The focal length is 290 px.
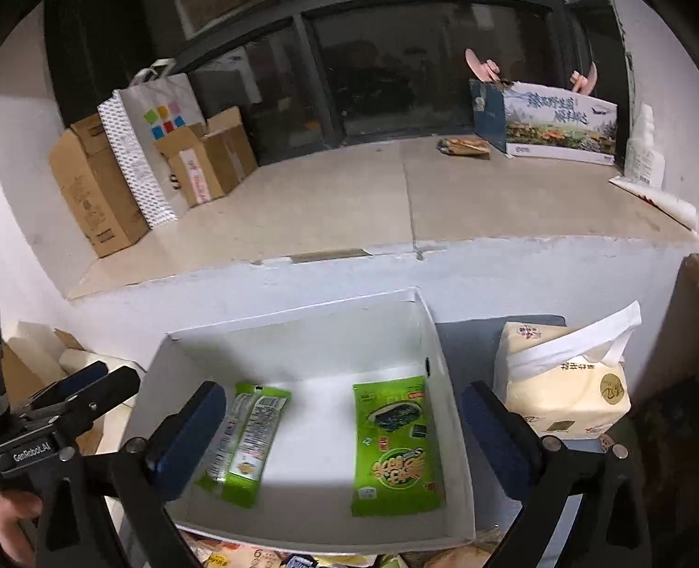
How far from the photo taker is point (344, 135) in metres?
0.738

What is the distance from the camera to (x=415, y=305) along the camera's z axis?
0.259 metres

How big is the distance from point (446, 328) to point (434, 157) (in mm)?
348

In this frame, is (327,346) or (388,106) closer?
(327,346)

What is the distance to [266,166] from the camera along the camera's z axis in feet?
2.495

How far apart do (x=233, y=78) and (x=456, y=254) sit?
0.816 meters

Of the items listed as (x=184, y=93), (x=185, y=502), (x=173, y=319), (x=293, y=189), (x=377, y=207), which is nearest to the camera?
(x=185, y=502)

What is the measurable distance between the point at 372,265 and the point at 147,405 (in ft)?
0.947

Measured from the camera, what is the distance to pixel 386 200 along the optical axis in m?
0.388

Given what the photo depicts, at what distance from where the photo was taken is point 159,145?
52.6 centimetres

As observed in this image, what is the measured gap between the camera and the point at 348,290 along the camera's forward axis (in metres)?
0.338

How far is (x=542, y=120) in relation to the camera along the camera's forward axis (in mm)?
393

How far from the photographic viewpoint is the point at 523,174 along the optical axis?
38.8cm

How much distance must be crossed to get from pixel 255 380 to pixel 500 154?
23.31 inches

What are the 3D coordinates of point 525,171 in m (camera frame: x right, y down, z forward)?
(0.303, -0.198, 0.396)

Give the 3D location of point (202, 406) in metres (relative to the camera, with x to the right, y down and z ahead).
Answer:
(-0.052, 0.043, 0.084)

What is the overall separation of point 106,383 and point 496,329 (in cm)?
39.4

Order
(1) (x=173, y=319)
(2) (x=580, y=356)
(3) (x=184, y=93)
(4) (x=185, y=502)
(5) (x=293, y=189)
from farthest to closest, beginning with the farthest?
(3) (x=184, y=93)
(5) (x=293, y=189)
(1) (x=173, y=319)
(4) (x=185, y=502)
(2) (x=580, y=356)

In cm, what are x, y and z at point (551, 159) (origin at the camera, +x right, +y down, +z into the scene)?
(41.6, -26.4, 43.5)

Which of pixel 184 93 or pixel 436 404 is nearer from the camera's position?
pixel 436 404

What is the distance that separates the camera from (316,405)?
30.0 cm

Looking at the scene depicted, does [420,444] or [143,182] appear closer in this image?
[420,444]

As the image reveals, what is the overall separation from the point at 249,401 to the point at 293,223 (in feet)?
0.816
